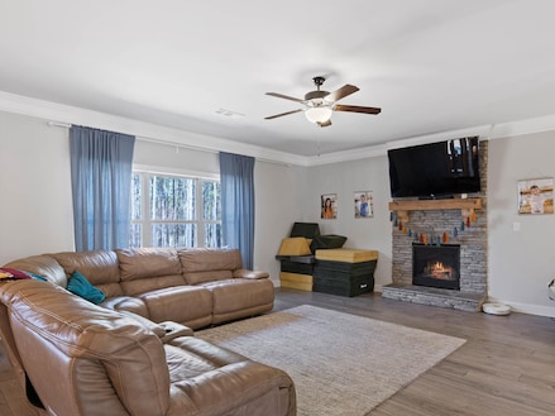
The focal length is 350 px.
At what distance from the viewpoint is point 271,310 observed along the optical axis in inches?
193

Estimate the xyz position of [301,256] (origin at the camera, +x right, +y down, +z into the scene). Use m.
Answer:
(0.47, 0.92, 6.56)

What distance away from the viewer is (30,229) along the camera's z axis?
423 centimetres

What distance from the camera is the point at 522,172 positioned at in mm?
4699

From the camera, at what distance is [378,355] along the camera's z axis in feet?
10.4

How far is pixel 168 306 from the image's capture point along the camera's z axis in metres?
3.83

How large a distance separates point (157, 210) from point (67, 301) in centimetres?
414

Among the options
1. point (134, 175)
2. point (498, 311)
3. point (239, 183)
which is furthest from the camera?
point (239, 183)

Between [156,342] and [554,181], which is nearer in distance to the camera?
[156,342]

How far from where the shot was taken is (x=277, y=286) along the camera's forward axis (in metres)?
6.76

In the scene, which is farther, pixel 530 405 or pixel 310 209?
pixel 310 209

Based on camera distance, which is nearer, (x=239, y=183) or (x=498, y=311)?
(x=498, y=311)

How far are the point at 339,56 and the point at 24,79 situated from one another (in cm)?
302

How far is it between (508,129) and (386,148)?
193cm

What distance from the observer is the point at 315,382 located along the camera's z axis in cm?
269

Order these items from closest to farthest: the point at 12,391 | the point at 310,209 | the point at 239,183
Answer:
the point at 12,391
the point at 239,183
the point at 310,209

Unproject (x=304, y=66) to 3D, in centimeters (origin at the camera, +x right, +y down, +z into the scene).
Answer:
(25, -124, 318)

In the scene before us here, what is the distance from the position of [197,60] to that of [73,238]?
2.79 metres

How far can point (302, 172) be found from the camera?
7549mm

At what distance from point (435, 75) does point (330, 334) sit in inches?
112

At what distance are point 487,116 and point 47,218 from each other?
5610 mm

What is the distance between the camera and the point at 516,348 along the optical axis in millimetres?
3251

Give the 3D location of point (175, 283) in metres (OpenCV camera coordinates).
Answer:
(-1.27, 0.97, 4.48)
